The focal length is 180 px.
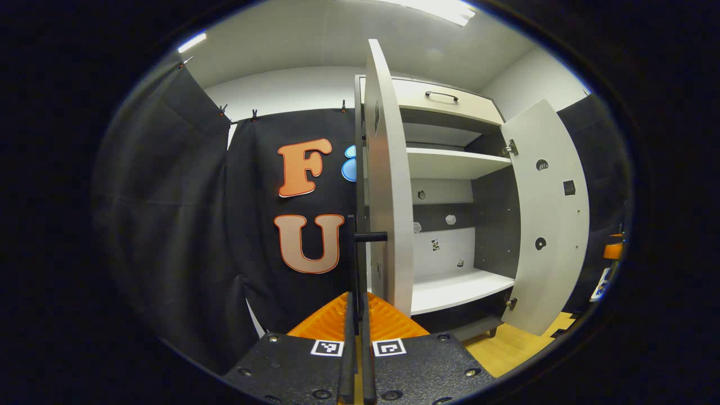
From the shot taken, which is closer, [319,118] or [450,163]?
[450,163]

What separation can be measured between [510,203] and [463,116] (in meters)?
0.128

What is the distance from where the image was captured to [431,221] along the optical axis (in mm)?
231

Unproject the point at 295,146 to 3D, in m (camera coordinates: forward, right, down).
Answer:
(0.255, -0.099, -0.104)

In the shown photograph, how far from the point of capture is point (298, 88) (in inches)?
10.36

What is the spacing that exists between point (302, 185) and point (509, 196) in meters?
0.280

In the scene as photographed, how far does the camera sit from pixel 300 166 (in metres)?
0.253

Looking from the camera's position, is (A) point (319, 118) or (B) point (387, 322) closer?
(B) point (387, 322)

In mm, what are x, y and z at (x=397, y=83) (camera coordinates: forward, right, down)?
(147, 42, -147)

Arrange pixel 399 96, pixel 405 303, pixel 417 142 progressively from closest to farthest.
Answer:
1. pixel 405 303
2. pixel 399 96
3. pixel 417 142

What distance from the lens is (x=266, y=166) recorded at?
254 millimetres

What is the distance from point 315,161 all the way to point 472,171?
0.218 m

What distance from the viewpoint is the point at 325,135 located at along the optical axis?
25.9cm

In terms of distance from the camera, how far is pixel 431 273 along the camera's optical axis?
0.751 feet

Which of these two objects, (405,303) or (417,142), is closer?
(405,303)

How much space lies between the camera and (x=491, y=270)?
7.28 inches

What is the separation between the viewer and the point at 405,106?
0.477 ft

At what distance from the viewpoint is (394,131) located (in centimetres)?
10.1

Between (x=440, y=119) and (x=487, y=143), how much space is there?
8.5 centimetres

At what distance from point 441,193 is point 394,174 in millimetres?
163

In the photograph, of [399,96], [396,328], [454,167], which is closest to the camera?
[396,328]

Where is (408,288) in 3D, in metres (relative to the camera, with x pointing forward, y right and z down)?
(0.094, 0.030, 0.056)

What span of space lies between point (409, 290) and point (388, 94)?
148mm
